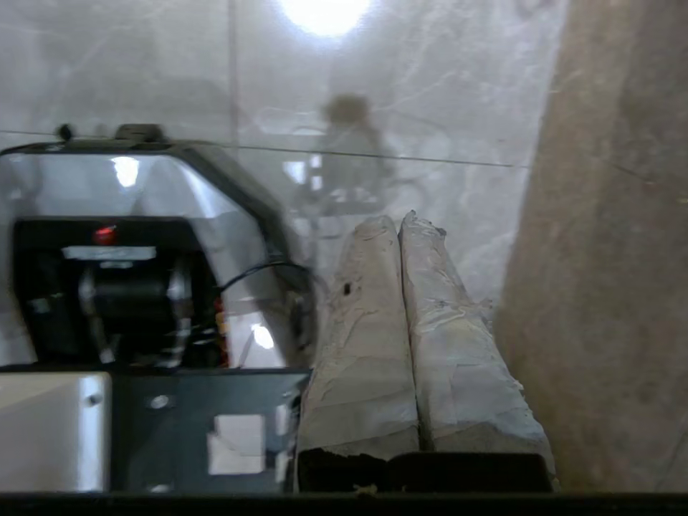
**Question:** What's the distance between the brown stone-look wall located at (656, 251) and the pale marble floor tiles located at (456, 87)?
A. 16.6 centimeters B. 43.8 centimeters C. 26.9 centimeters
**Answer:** B

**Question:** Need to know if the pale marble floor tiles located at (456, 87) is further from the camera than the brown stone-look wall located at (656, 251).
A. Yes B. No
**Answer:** A

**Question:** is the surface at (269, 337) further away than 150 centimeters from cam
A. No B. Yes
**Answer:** A

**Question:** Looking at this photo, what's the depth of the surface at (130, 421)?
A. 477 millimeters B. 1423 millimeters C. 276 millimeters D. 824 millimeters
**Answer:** A

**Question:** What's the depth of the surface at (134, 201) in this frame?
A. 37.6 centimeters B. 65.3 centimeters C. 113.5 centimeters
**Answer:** B

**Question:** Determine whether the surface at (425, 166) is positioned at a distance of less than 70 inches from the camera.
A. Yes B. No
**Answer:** A

